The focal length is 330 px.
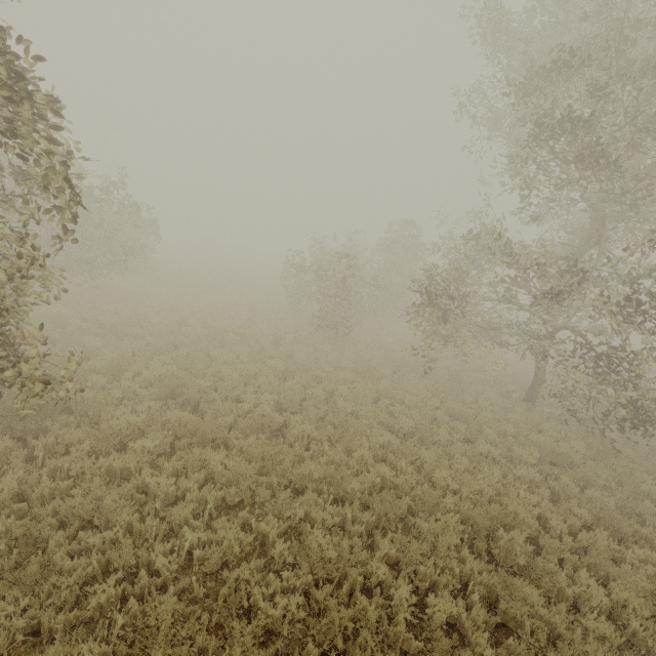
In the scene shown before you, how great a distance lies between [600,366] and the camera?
9.20 metres

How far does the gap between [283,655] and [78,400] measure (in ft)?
21.8

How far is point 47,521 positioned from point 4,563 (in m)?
0.63

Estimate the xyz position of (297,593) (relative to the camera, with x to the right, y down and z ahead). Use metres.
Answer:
(-0.41, 3.62, 4.47)

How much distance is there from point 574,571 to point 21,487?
393 inches

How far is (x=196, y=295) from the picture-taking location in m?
20.2

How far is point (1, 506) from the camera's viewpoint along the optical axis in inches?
197

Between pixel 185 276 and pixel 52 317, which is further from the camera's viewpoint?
pixel 185 276

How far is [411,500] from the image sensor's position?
23.2 feet

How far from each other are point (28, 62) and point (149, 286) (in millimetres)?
17475

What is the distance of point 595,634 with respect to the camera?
500cm

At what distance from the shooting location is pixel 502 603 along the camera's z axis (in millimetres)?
5082

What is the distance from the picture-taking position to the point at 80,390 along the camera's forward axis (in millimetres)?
6027

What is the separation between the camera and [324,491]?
6.68 metres

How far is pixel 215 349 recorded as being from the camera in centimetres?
1316

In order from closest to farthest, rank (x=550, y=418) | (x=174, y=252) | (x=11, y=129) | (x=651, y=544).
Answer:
(x=11, y=129)
(x=651, y=544)
(x=550, y=418)
(x=174, y=252)

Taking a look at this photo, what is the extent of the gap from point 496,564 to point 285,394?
667 centimetres

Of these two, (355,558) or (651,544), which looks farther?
(651,544)

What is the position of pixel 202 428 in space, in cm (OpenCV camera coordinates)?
(-277, 223, 724)

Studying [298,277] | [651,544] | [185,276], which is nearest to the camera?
[651,544]

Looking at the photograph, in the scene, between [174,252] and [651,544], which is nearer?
[651,544]

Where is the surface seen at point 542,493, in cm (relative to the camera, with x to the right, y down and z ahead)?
(524, 404, 800)
